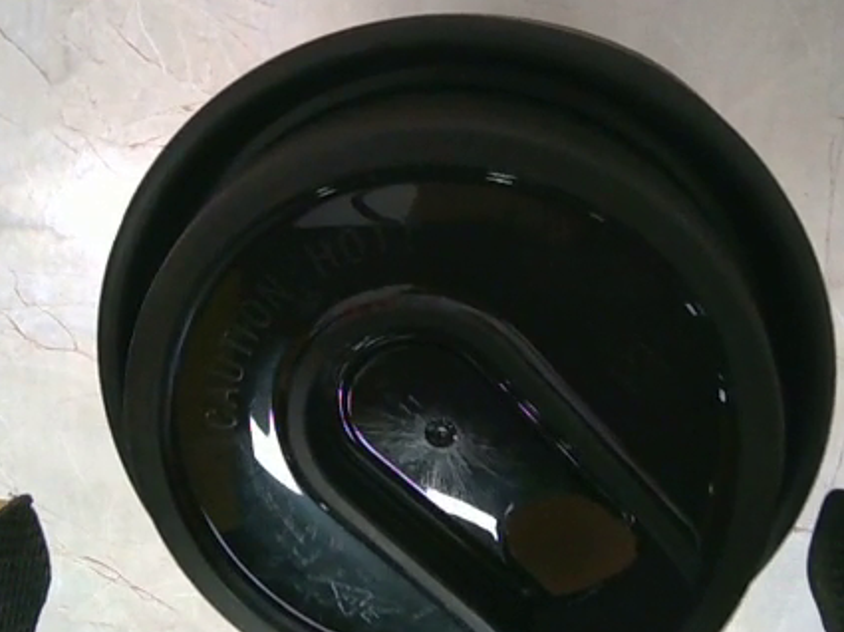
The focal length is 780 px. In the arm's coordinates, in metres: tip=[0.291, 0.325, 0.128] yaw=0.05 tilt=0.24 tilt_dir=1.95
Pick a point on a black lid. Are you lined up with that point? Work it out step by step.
Black lid: at (447, 378)
Going straight down, the gripper lands at: (426, 537)
Error right in the picture ≈ 0.003 m
Error up in the picture ≈ 0.022 m
Picture right, in the arm's axes = (cos(yaw), sin(yaw)) = (cos(0.05), sin(0.05)) = (0.999, 0.050)
Picture up, in the arm's axes = (-sin(yaw), cos(yaw)) = (-0.050, 0.999)
Move = error right × picture right + error up × picture up = 0.003 × (0.999, 0.050) + 0.022 × (-0.050, 0.999) = (0.002, 0.022) m
Goal = tip + move = (0.291, 0.325) + (0.002, 0.022) = (0.293, 0.347) m
Length of the move = √(0.002² + 0.022²) = 0.022 m
Lined up (within 0.02 m)? 0.022 ≥ 0.02, so no
